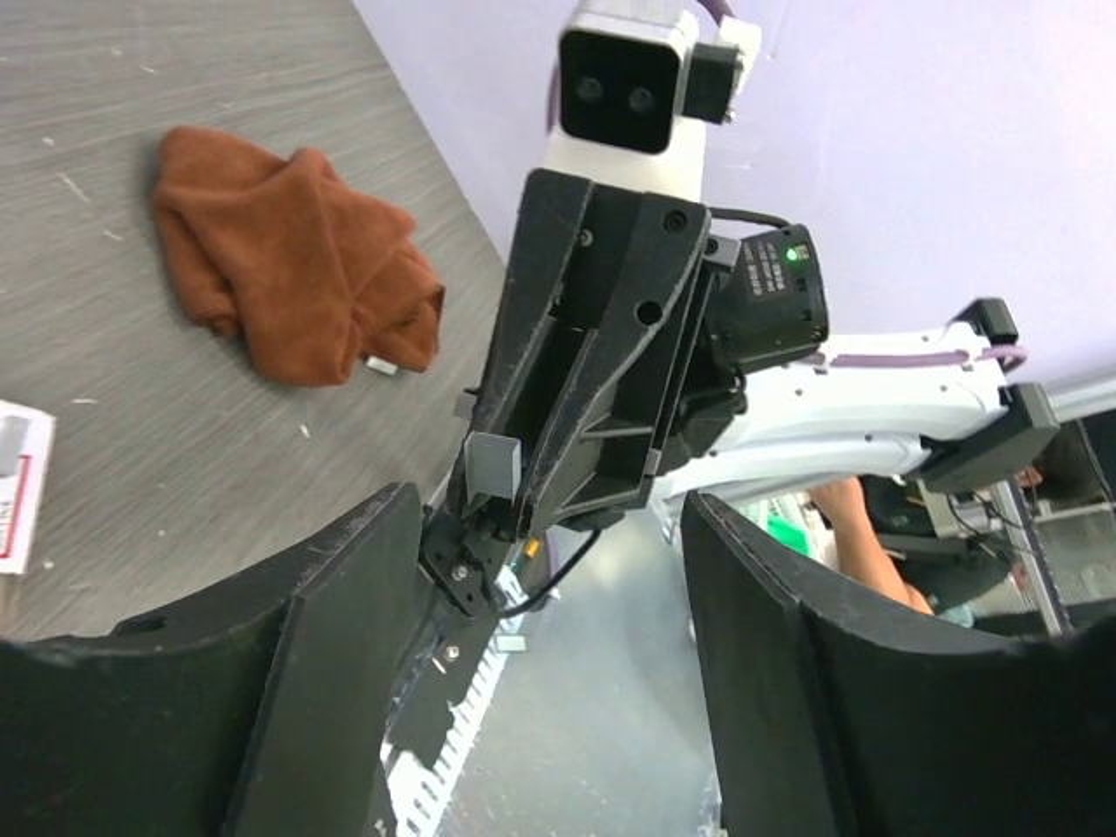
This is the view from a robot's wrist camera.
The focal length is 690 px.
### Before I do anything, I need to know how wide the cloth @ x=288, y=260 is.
approximately 176 mm

